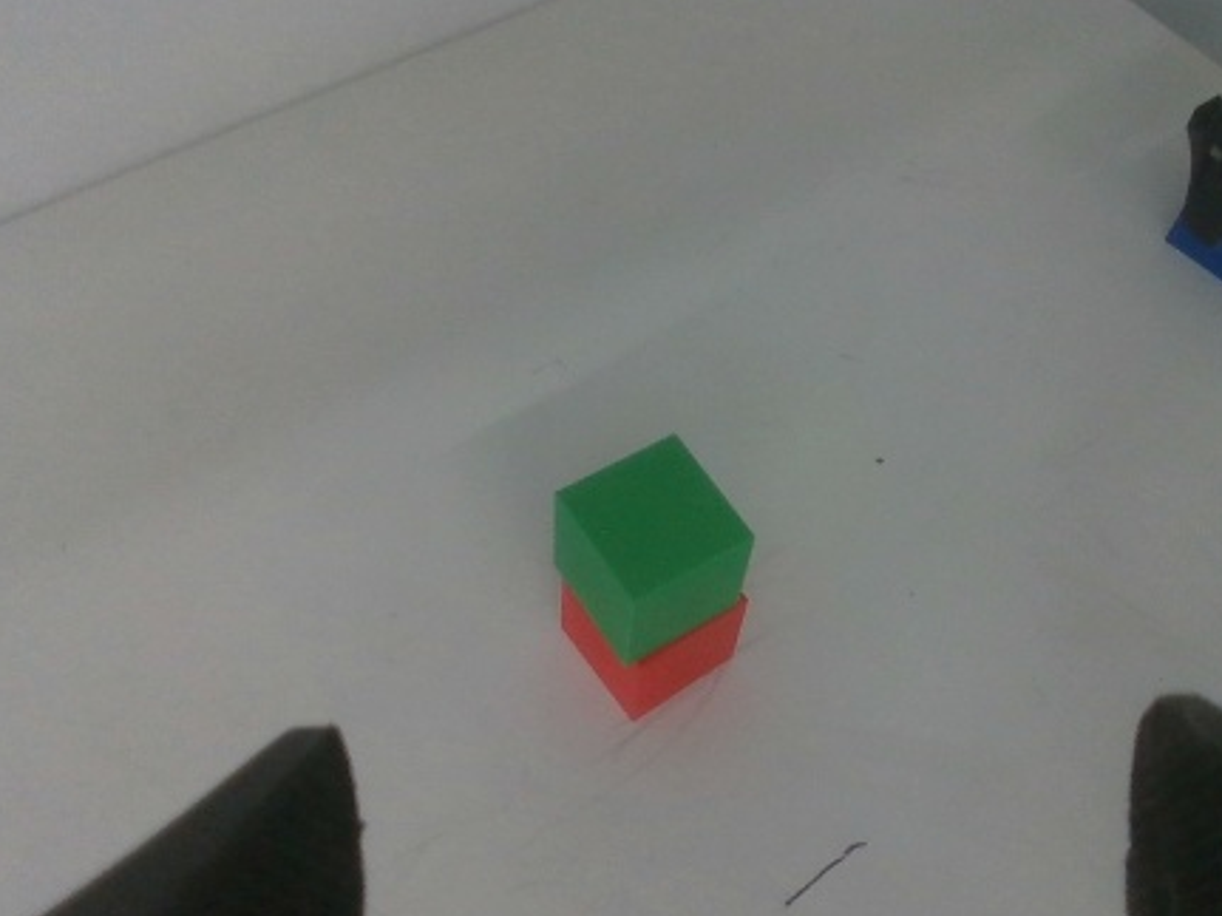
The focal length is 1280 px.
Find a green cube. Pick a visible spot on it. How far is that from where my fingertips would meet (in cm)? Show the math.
Where the fingertips would meet: at (756, 820), depth ≈ 11.9 cm
Green cube: at (653, 540), depth ≈ 43.7 cm
Ahead = object depth − fingertip depth = 43.7 − 11.9 = 31.8 cm
Right of the fingertips ≈ -2.4 cm
Down from the fingertips ≈ -1.2 cm
Distance = √(ahead² + right² + down²) = √(31.8² + (-2.4)² + (-1.2)²) = 31.9 cm
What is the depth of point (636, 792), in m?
0.492
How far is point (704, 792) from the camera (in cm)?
49.5
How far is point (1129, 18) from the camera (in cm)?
83.8
